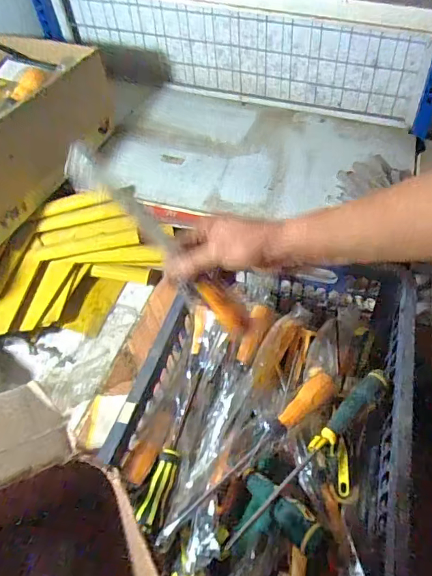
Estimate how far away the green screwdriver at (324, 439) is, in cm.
47.8
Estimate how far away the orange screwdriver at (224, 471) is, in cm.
48.0
